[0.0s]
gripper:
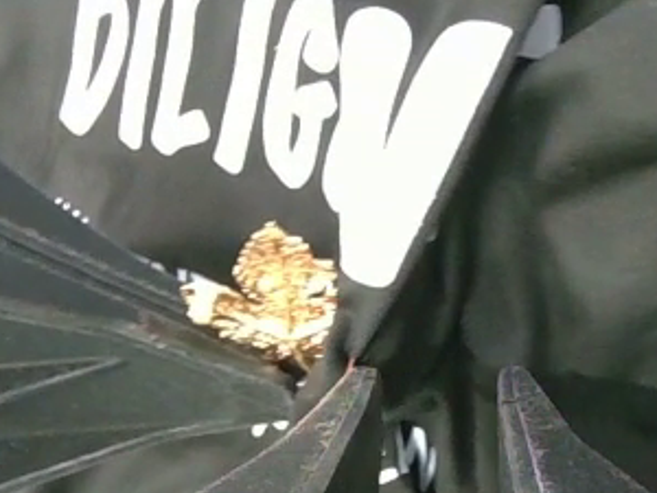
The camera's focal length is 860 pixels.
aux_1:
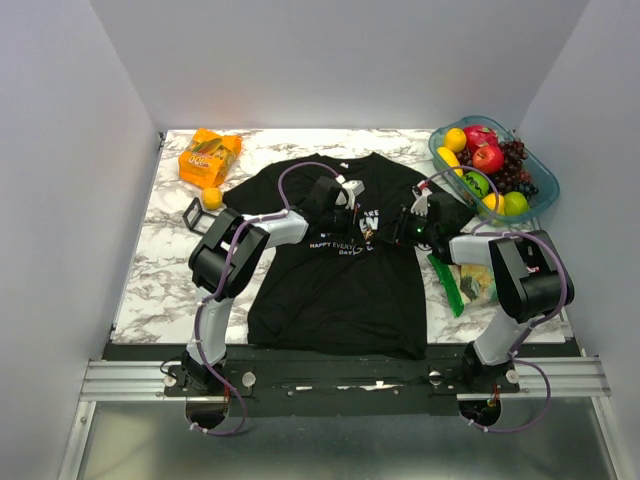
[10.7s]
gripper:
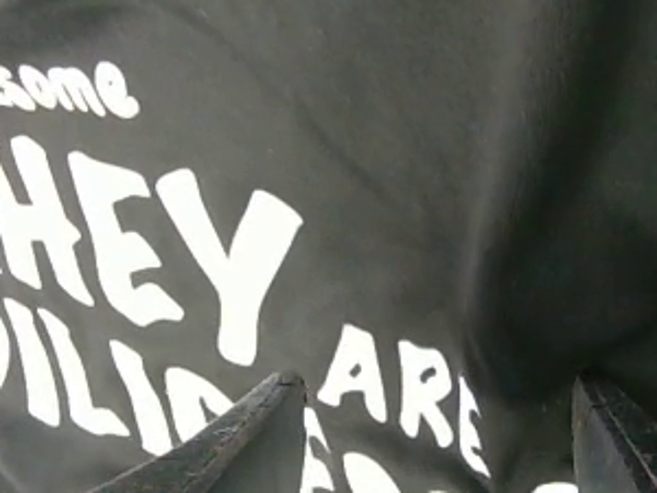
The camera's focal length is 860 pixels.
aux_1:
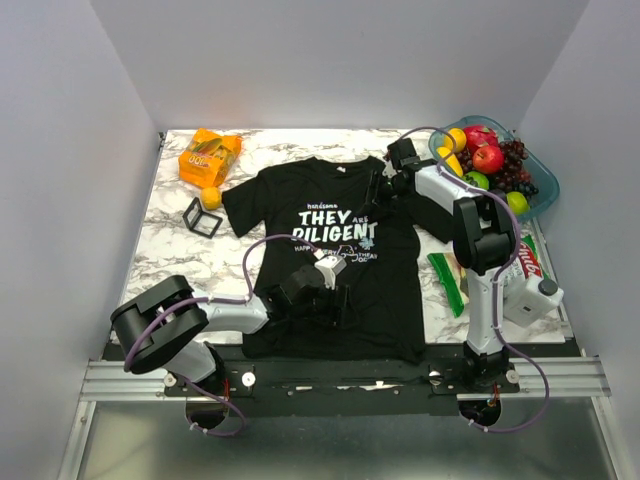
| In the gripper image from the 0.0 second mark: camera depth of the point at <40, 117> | 31.3 centimetres |
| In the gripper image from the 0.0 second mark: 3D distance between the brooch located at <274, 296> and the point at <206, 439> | 8.3 centimetres |
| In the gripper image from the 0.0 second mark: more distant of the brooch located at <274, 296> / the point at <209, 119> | the point at <209, 119> |
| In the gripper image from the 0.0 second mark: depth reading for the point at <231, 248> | 23.2 centimetres |
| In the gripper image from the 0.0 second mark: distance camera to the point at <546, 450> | 10.1 centimetres |
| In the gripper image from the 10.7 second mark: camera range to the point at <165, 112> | 17.2 centimetres |
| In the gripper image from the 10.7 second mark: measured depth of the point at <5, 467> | 31.8 centimetres |
